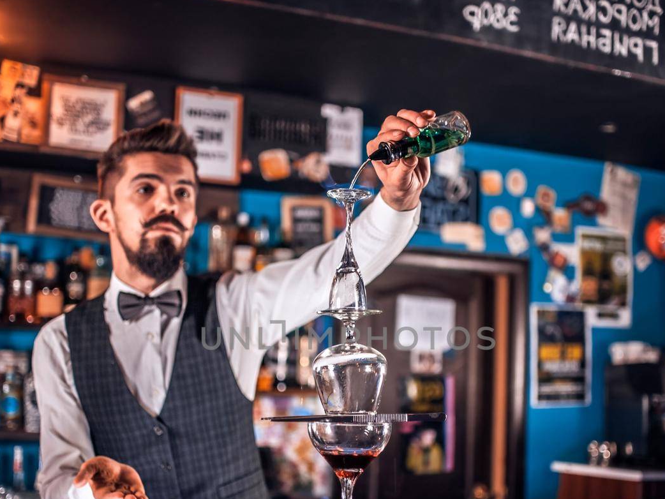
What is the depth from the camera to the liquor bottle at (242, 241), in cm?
383.2
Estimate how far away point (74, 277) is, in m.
3.666
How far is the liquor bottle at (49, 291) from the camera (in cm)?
356.8
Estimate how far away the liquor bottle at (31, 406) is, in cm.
350.4
